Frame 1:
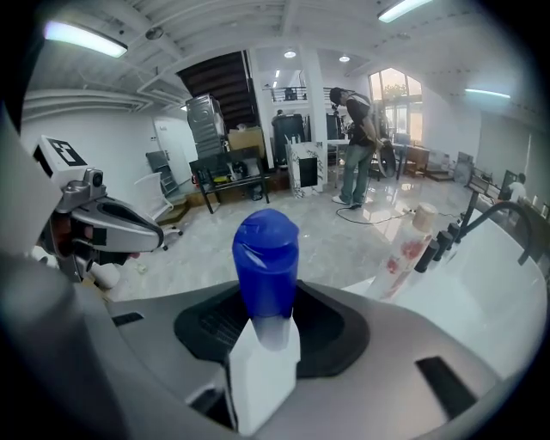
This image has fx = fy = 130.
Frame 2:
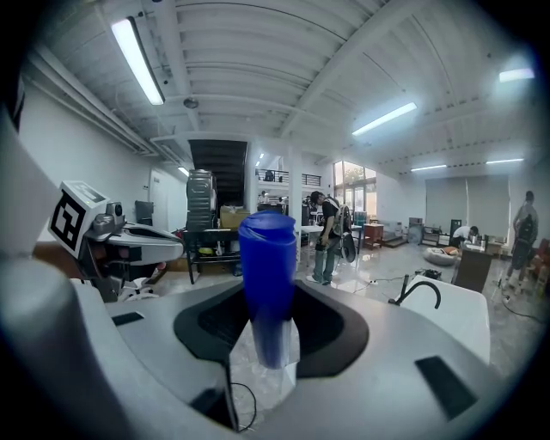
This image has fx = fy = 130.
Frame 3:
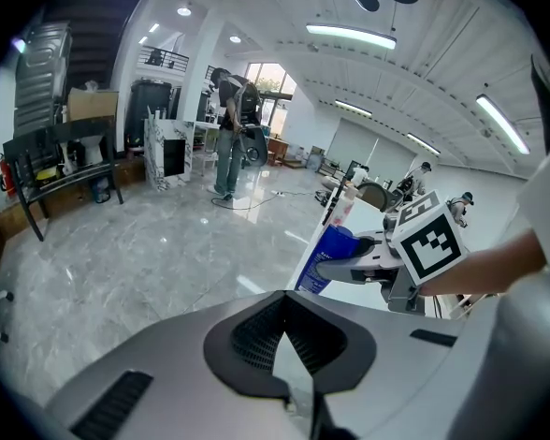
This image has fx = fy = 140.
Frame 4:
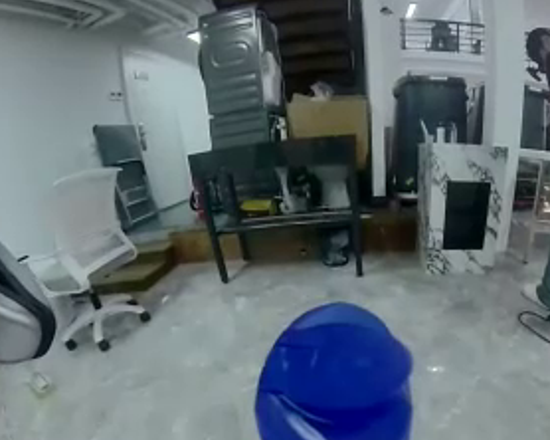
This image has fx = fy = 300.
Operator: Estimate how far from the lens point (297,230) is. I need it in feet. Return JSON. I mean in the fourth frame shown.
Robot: {"result_ft": 8.1}
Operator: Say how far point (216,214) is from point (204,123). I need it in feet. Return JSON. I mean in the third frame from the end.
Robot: {"result_ft": 6.3}
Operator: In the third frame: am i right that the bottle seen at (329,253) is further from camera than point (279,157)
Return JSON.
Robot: {"result": false}
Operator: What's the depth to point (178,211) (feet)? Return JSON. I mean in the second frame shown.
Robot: {"result_ft": 15.1}
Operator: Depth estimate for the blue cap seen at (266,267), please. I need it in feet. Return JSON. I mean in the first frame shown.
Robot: {"result_ft": 0.2}
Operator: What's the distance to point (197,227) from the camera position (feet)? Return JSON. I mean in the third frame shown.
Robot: {"result_ft": 3.8}
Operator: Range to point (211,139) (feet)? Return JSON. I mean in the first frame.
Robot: {"result_ft": 6.7}
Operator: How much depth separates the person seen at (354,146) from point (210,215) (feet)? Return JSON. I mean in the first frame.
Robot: {"result_ft": 2.5}
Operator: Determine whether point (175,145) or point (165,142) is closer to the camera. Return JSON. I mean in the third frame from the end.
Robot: {"result": "point (165,142)"}
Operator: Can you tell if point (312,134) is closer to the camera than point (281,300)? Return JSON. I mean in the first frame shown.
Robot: {"result": false}
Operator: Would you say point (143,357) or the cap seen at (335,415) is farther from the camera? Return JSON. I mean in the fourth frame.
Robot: {"result": "point (143,357)"}
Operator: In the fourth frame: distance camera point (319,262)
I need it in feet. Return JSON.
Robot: {"result_ft": 7.2}
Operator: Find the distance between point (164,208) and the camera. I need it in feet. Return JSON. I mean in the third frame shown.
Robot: {"result_ft": 4.0}
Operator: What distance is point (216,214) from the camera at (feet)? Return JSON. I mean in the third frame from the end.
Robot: {"result_ft": 9.0}
